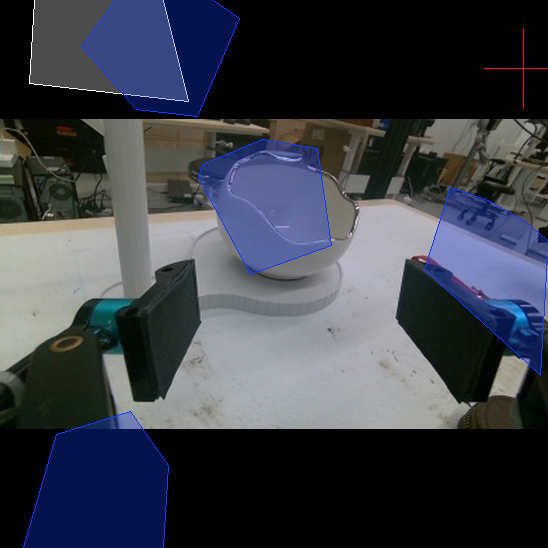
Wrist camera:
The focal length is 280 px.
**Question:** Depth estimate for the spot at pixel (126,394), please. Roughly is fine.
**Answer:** 17cm

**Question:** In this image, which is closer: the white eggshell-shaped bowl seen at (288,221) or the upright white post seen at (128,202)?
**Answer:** the upright white post

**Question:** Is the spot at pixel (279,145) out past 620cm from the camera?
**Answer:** no

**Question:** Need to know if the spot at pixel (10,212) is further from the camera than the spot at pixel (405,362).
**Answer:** yes

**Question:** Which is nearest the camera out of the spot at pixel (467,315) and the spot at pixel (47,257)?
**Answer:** the spot at pixel (467,315)

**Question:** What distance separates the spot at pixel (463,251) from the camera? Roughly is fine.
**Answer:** 49cm

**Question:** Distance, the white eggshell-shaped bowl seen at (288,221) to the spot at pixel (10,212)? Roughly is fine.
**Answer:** 129cm

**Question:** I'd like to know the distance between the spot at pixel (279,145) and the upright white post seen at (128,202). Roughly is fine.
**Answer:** 274cm

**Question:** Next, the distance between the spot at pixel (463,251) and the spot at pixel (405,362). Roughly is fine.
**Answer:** 36cm

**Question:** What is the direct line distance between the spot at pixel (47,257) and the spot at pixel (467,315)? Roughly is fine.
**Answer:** 33cm

